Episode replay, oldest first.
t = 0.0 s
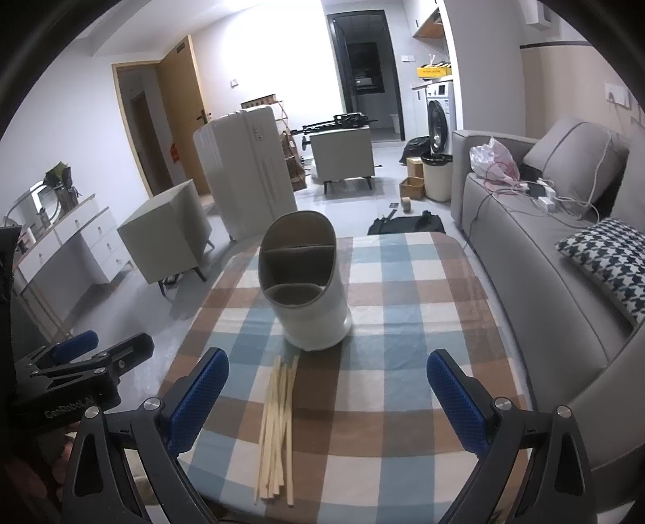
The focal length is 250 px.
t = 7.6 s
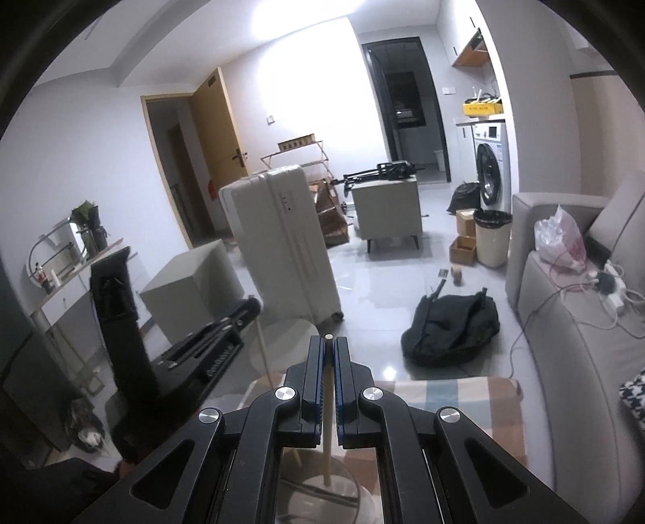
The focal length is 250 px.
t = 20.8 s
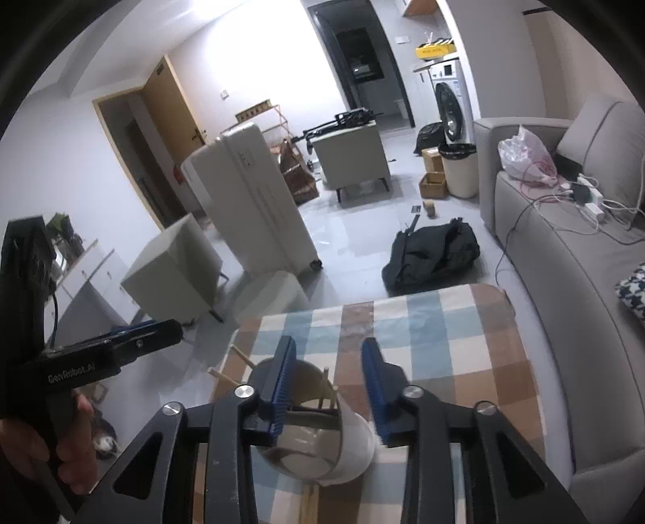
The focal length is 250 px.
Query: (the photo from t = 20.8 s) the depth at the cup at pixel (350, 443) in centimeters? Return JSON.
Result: {"result_cm": 20.8}
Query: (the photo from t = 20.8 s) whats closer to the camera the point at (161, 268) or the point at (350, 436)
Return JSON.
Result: {"result": "point at (350, 436)"}
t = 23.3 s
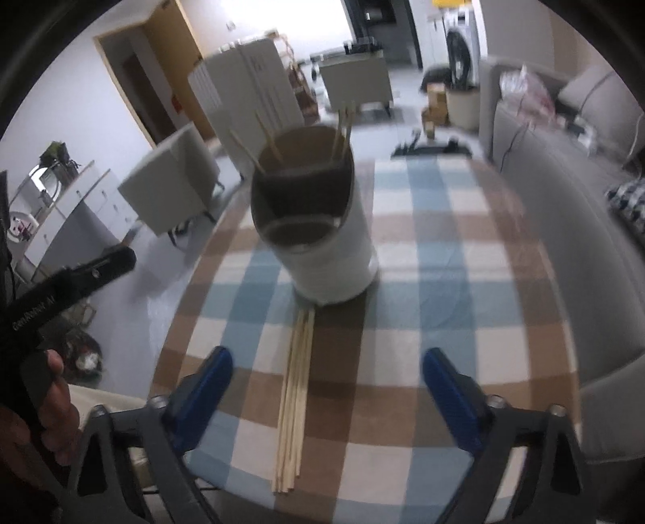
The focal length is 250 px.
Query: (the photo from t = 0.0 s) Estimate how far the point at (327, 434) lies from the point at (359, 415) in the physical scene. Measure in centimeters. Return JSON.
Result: {"result_cm": 4.7}
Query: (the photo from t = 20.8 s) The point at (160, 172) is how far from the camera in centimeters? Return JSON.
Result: {"result_cm": 279.3}
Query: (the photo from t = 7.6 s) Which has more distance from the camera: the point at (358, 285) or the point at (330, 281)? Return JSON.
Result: {"result": "point at (358, 285)"}
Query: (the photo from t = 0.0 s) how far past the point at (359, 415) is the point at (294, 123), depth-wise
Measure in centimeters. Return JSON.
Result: {"result_cm": 213.4}
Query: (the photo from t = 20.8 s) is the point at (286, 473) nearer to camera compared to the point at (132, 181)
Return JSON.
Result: {"result": true}
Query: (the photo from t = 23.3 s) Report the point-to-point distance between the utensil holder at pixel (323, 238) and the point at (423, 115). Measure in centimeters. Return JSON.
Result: {"result_cm": 149.4}
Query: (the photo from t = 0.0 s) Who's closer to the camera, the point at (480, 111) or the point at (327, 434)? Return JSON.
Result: {"result": "point at (327, 434)"}
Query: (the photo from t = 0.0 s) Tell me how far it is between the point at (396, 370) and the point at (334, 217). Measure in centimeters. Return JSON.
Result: {"result_cm": 129.7}
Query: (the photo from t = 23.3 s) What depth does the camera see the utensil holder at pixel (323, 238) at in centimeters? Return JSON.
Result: {"result_cm": 21.3}
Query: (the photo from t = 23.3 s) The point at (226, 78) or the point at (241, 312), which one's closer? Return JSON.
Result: {"result": "point at (241, 312)"}
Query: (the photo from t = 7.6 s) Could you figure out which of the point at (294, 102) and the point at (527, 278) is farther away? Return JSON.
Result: {"result": "point at (294, 102)"}
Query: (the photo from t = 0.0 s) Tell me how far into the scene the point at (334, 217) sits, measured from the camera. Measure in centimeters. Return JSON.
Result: {"result_cm": 151.1}
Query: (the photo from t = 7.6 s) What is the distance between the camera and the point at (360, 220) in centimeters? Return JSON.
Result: {"result_cm": 162.1}
